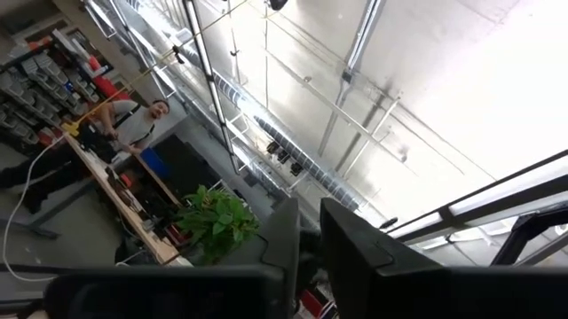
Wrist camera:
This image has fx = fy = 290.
(1) Give the depth of the surface at <145, 43> relative to the camera. Round it.
Solution: 5.1 m.
(2) I need the actual distance from the surface at <163, 83> to the surface at <158, 15>, not the on-screen one. Round it.
Solution: 1.4 m.
(3) Who's closer to the camera, the surface at <163, 83> or the surface at <71, 250>?
Solution: The surface at <71, 250>.
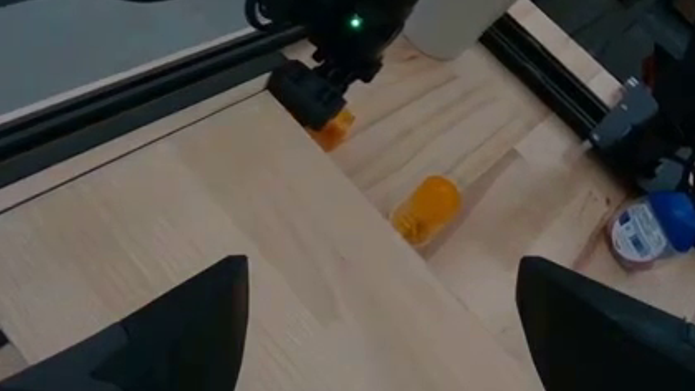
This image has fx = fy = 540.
(4) Give the depth of the surface at <495, 385> relative to the camera. Round it.
Solution: 0.3 m.
(5) I need the actual distance from the surface at <298, 295> to the surface at <5, 19>, not the on-screen one. Round it.
Solution: 1.6 m.
(6) Who's closer to the camera, the surface at <520, 236> or the surface at <298, 295>?
Solution: The surface at <298, 295>.
